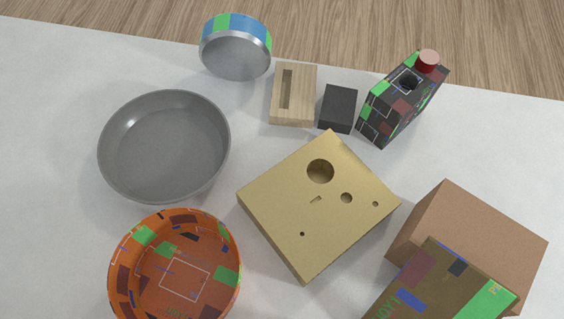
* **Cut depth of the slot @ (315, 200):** 4 mm
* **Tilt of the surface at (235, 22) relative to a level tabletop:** 3°
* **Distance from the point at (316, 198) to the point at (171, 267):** 159 mm
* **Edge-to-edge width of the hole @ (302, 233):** 5 mm
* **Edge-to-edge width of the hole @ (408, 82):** 22 mm
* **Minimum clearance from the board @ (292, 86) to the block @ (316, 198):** 22 mm
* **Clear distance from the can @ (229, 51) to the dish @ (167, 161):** 39 mm
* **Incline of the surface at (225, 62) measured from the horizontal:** 90°
